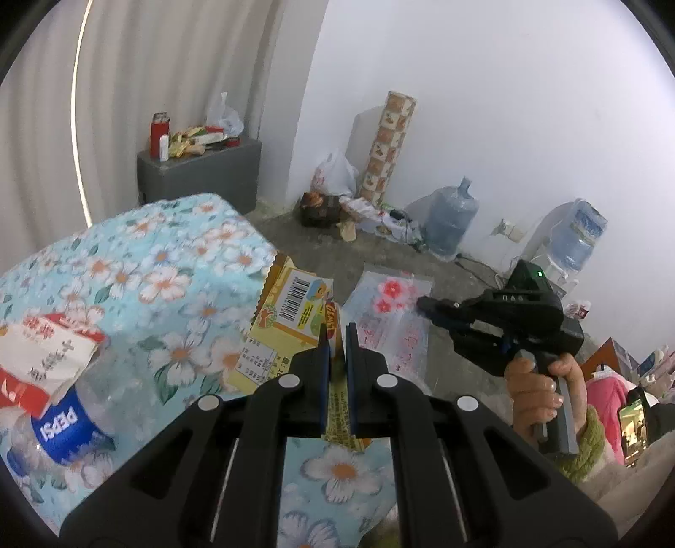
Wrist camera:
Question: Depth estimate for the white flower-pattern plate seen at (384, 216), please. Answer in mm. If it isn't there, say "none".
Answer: none

